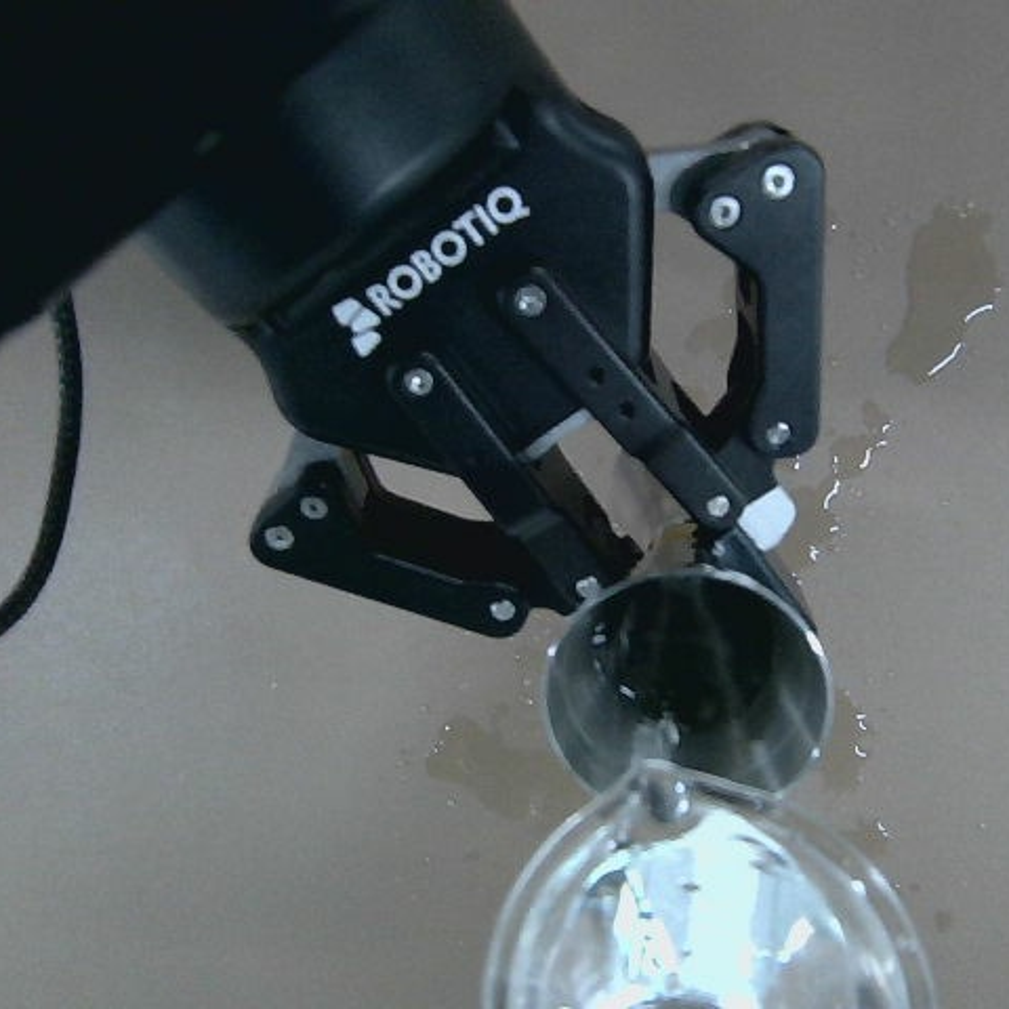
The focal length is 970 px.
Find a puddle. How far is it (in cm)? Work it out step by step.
Position in the image: (955, 284)
Opposite edges: (930, 378), (970, 206)
Span in pixels = sqrt((970 - 930)**2 + (378 - 206)**2) = 177 px
True span ~ 6.1 cm
Depth = focal length * true span / span in pixels = 970 * 6.1 / 177 = 33.4 cm
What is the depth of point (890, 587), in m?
0.367
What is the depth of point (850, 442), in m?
0.358
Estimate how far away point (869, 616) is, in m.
0.370
